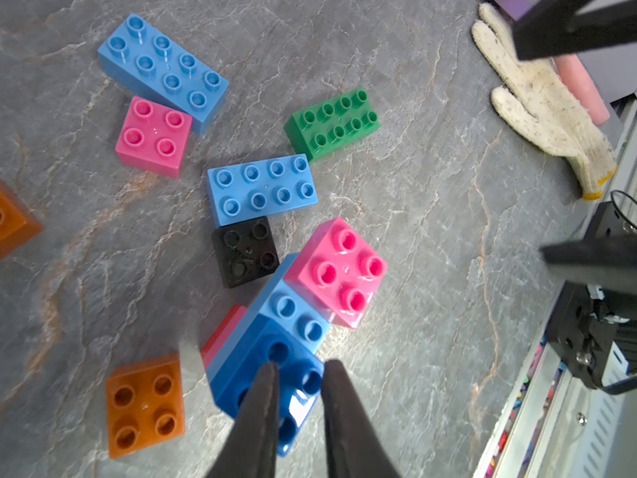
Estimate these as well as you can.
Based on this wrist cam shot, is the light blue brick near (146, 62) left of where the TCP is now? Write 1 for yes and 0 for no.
1
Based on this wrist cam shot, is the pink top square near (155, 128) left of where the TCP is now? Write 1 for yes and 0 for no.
1
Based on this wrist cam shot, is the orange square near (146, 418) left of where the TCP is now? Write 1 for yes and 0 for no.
1
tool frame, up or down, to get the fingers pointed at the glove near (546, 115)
up
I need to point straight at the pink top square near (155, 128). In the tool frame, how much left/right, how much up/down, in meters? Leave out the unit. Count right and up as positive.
(-0.077, 0.052)
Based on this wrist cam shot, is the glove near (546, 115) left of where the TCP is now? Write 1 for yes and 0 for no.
0
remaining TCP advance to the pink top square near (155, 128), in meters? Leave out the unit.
0.103
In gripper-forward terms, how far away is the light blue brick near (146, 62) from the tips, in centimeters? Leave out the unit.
12.3
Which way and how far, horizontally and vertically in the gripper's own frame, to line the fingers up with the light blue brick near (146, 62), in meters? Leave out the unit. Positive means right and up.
(-0.084, 0.082)
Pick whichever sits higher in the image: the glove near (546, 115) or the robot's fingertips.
the glove near (546, 115)
